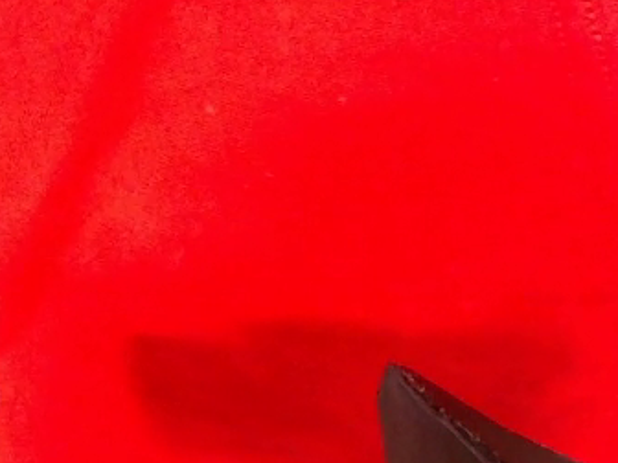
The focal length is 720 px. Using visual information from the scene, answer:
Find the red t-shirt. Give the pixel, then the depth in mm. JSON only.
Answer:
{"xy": [179, 127], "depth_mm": 174}

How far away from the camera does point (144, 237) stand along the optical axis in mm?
181

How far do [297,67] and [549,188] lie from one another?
0.204 ft

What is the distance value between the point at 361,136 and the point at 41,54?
0.080 meters

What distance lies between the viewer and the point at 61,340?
0.623ft

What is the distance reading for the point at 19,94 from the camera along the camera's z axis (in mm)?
177

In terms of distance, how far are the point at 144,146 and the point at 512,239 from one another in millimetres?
89

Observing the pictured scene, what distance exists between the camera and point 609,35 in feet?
0.524

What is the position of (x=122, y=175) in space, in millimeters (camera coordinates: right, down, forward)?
(-47, -14, 178)

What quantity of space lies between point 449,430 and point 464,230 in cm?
7.1

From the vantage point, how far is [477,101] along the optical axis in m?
0.166

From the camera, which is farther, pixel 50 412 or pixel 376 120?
pixel 50 412

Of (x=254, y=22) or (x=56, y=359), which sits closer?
(x=254, y=22)

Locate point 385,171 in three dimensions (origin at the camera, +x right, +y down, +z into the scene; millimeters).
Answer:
(17, -13, 172)

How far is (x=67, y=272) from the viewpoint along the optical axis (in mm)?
185

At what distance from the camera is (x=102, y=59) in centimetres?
17.3

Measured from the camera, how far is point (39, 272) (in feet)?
0.611
